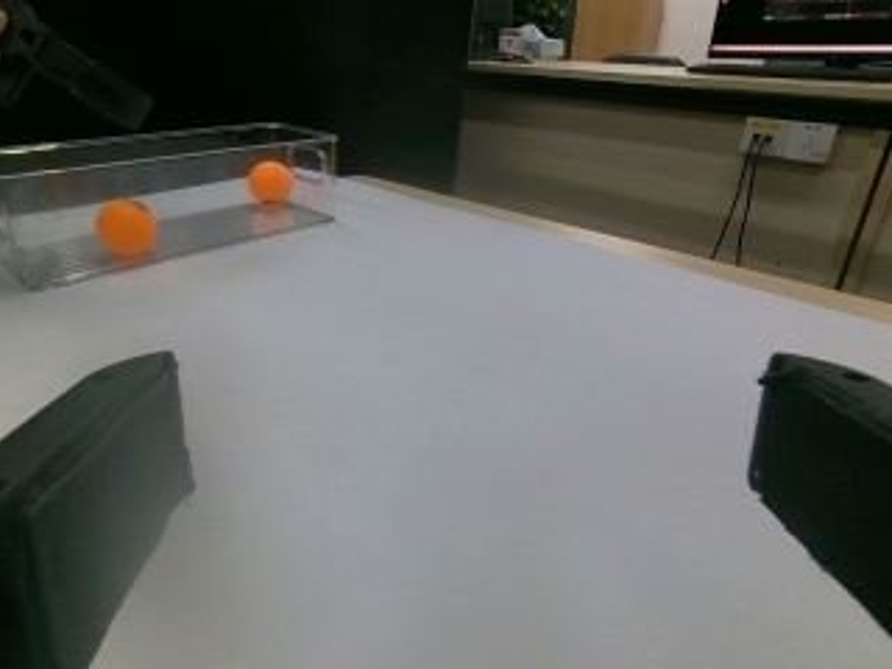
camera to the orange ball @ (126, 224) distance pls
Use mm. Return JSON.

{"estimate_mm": 402}

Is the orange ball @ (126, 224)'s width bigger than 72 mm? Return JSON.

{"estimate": false}

